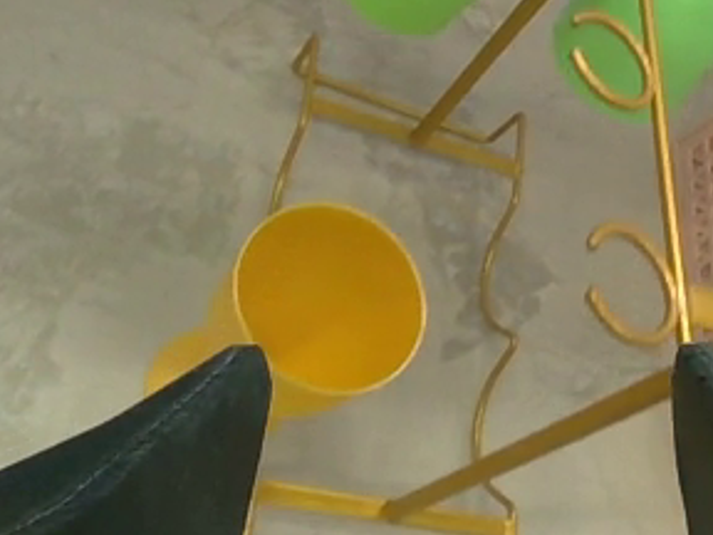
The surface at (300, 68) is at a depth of 64.5 cm.
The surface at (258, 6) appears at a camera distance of 65.5 cm.
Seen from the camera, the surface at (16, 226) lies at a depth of 53.6 cm.
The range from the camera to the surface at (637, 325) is 68.7 cm.
